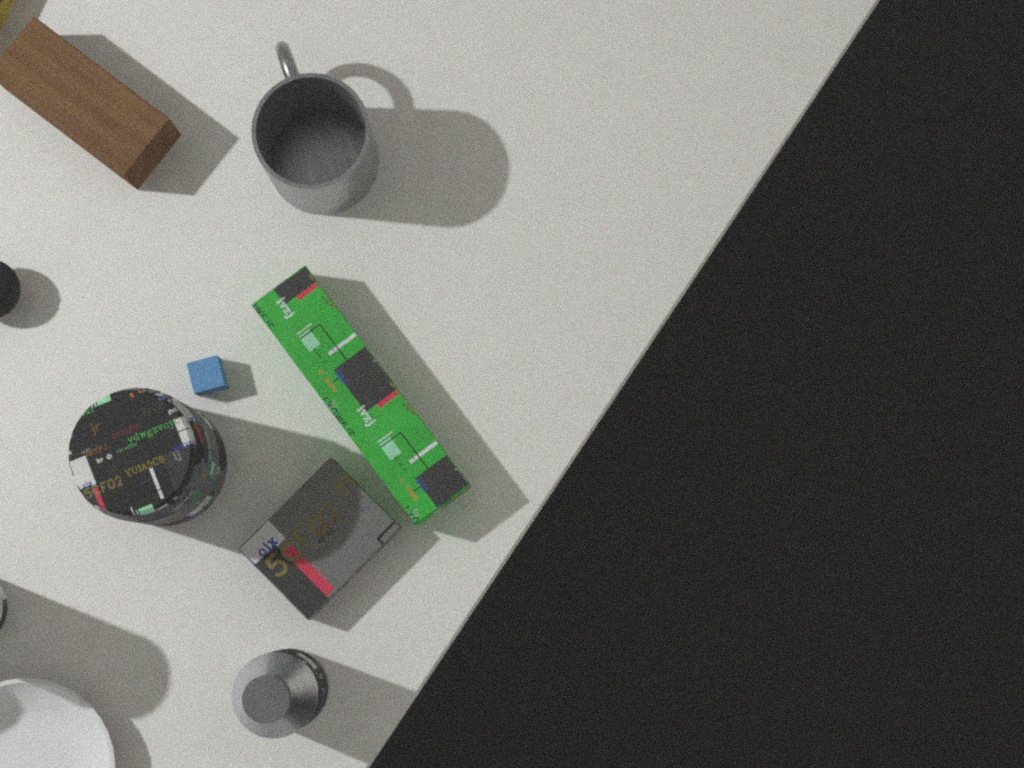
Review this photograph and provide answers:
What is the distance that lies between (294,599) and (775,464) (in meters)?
1.010

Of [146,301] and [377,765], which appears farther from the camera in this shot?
[377,765]

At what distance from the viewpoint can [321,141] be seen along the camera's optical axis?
1.325 meters

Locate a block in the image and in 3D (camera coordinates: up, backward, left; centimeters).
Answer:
(207, 375), at (0.6, -128.9, 21.4)

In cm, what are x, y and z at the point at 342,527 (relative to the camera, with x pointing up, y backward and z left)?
(-10.0, -127.3, 11.8)

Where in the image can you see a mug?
(315, 140)

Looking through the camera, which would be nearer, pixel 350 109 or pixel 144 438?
pixel 144 438

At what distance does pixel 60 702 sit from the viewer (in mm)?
1273

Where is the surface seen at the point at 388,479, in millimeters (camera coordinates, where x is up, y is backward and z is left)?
(-66, -1264, 85)

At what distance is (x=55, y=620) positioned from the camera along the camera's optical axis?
1.292 meters

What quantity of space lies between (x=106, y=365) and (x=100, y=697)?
0.234 metres

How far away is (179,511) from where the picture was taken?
1.218 metres

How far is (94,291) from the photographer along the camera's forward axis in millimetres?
1317

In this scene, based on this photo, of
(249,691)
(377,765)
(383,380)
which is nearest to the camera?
(249,691)

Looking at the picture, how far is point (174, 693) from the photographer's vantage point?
1287 mm

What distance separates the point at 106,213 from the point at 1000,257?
123.4cm

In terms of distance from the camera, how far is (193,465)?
3.886 feet

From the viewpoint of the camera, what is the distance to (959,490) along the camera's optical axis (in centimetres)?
216.2

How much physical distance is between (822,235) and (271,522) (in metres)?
1.102
